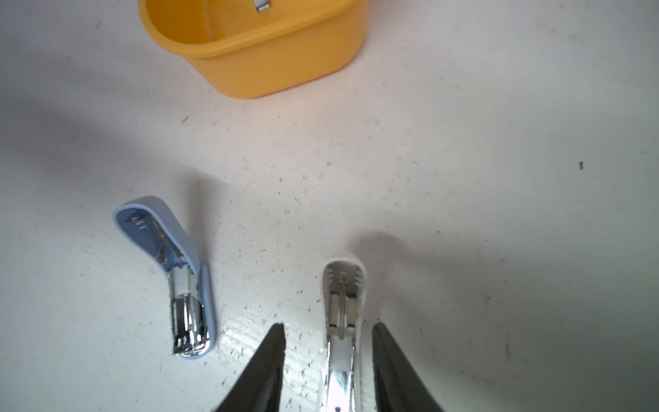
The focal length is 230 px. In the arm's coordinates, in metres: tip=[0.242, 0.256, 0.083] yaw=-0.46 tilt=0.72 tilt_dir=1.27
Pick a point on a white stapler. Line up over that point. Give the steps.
White stapler: at (342, 313)
Going straight down, the gripper lands at: (337, 311)
Error right in the picture ≈ 0.003 m
Error up in the picture ≈ -0.002 m
Picture right, in the arm's axes = (cos(yaw), sin(yaw)) = (cos(-0.46), sin(-0.46)) = (0.896, -0.444)
Picture up, in the arm's axes = (-sin(yaw), cos(yaw)) = (0.444, 0.896)
Move = error right × picture right + error up × picture up = 0.003 × (0.896, -0.444) + (-0.002) × (0.444, 0.896) = (0.002, -0.003) m
Target = tip + move = (0.242, 0.256) + (0.002, -0.003) = (0.244, 0.253) m
Length of the move = √(0.002² + (-0.003)²) = 0.004 m
Lined up before moving (within 0.02 m)? 0.004 < 0.02, so yes
